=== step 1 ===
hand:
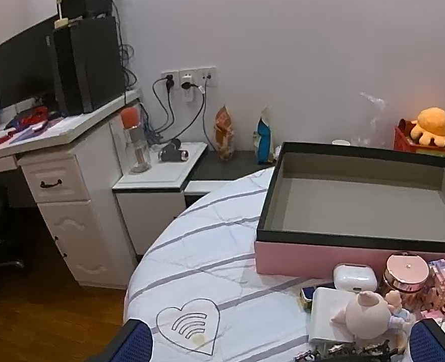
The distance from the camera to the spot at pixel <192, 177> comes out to 124.7cm.
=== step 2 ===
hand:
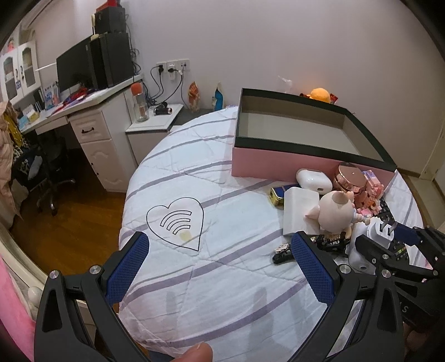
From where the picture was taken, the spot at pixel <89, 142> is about 81.7cm away.
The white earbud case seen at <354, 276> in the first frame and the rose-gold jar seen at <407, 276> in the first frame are 5.2cm apart.
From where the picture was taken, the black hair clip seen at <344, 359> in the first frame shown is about 21.5cm away.
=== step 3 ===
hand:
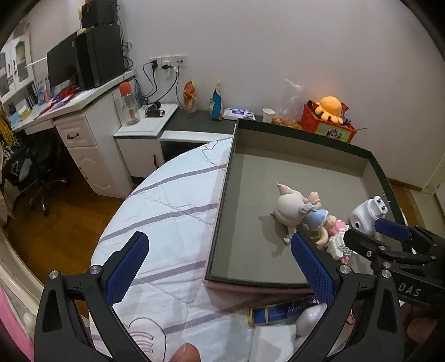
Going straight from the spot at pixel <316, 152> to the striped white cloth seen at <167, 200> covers 26.0cm.
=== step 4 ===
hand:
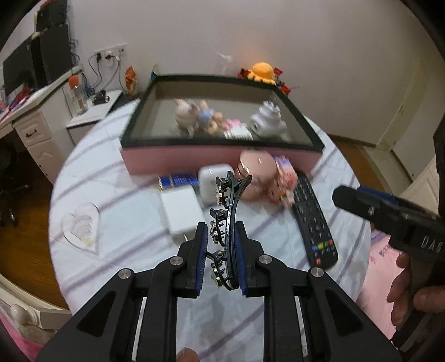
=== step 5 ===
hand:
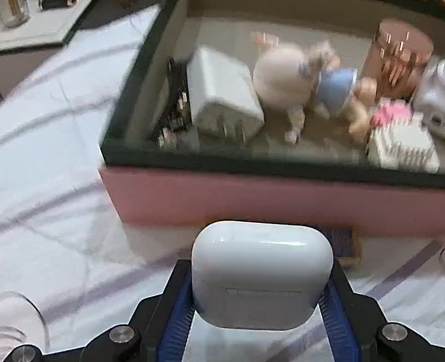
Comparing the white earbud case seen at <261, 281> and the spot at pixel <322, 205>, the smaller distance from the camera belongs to the white earbud case seen at <261, 281>.
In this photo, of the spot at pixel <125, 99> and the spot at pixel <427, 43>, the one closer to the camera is the spot at pixel <125, 99>.
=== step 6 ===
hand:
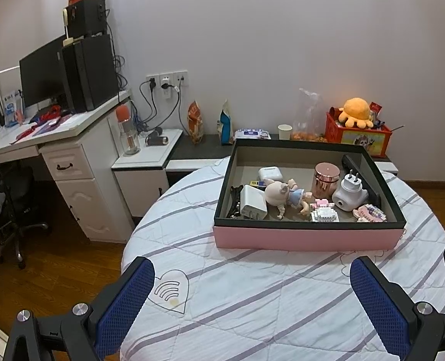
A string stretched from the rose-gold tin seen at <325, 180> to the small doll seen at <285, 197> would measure 8.2cm.
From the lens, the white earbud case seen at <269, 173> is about 44.6cm away.
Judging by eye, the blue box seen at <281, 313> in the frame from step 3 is 12.6cm from the camera.
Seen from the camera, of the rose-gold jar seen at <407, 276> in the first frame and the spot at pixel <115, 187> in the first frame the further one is the spot at pixel <115, 187> in the first frame.
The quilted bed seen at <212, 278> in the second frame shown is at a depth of 13.7cm.
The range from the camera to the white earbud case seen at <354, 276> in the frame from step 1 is 26.6cm.
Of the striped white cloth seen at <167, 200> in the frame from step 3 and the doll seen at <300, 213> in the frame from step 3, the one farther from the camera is the striped white cloth.
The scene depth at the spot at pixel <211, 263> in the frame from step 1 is 35.6cm.
